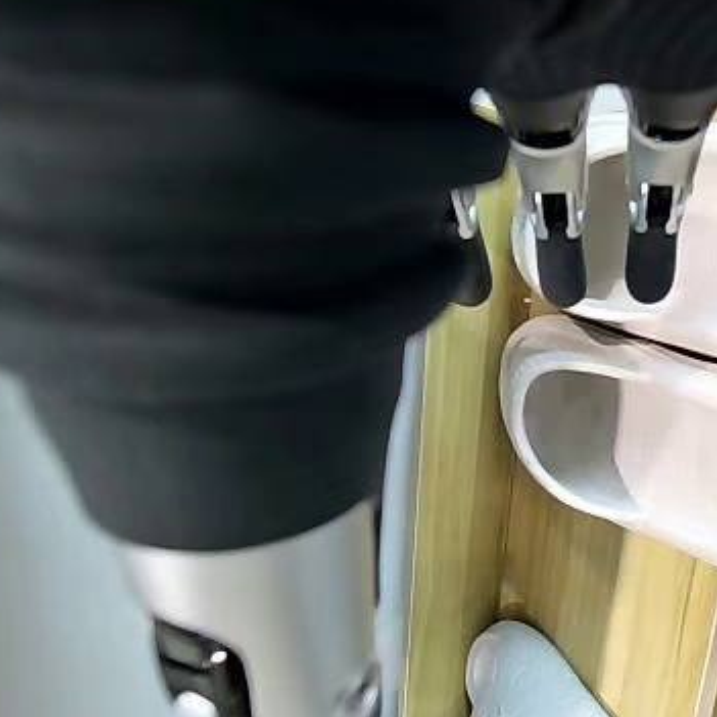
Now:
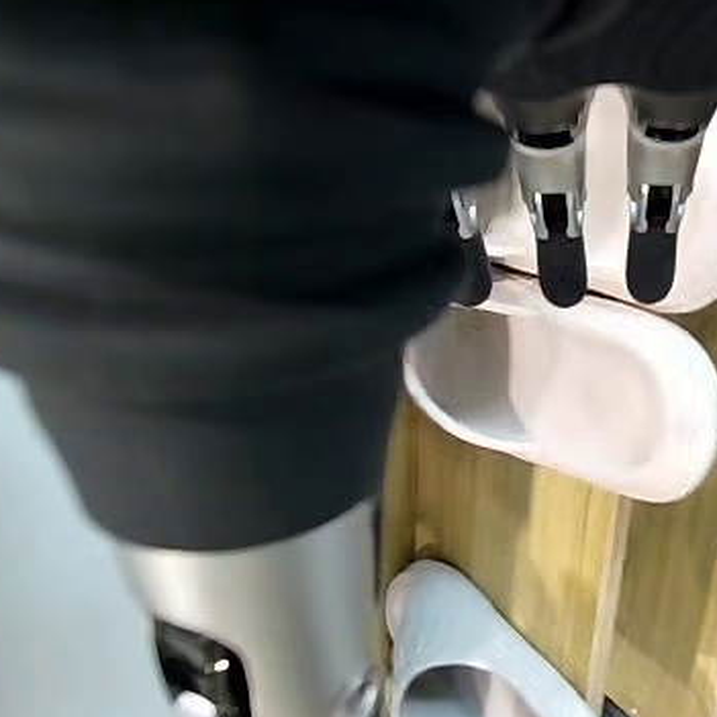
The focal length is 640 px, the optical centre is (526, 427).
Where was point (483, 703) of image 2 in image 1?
out of view
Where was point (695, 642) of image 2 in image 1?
out of view
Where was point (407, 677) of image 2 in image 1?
out of view
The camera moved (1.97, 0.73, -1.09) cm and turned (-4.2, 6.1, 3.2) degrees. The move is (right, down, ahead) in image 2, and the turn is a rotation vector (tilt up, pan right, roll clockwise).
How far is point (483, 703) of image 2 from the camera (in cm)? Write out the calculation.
In image 1: out of view, so can't triangulate
Depth ~ 43.8 cm
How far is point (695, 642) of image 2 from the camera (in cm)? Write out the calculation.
In image 1: out of view, so can't triangulate
Depth ~ 51.5 cm
